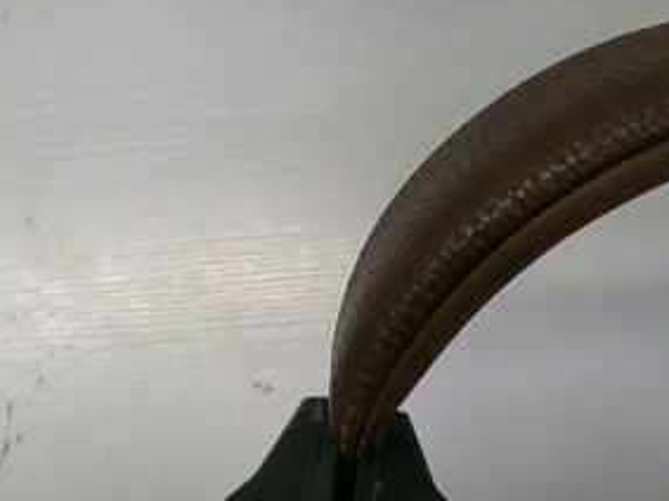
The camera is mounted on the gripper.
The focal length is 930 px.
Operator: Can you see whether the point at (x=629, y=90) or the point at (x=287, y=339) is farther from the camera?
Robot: the point at (x=287, y=339)
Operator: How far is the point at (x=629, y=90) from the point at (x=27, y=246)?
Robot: 0.380 metres
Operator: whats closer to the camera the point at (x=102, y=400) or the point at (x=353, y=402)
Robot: the point at (x=353, y=402)
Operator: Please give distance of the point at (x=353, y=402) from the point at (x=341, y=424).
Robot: 0.005 metres
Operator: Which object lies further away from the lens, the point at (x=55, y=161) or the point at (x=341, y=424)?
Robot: the point at (x=55, y=161)
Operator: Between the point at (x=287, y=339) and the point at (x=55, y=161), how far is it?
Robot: 0.136 metres
